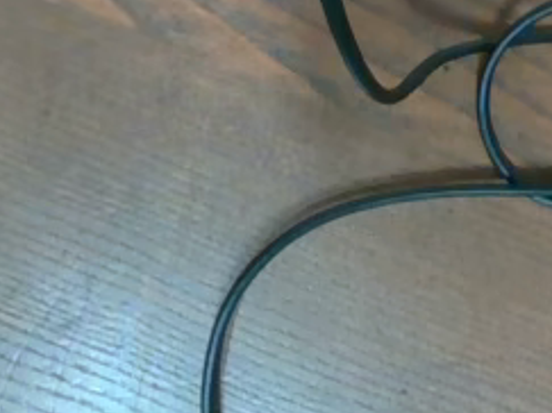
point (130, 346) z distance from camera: 27.2 centimetres
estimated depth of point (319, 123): 26.5 centimetres
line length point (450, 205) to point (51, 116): 14.7 centimetres
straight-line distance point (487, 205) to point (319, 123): 6.8 centimetres
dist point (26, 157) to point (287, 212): 9.6 centimetres
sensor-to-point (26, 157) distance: 27.0 centimetres
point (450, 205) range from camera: 26.5 centimetres
